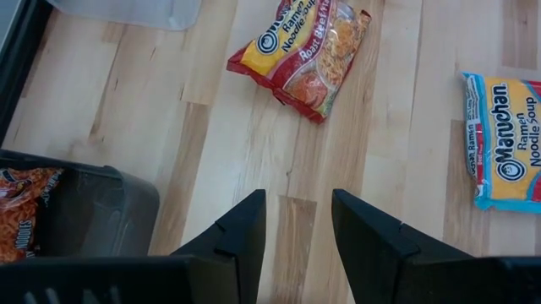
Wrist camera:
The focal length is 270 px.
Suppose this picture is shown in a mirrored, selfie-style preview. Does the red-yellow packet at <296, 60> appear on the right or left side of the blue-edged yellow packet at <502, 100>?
right
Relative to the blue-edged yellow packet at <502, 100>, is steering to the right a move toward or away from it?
toward
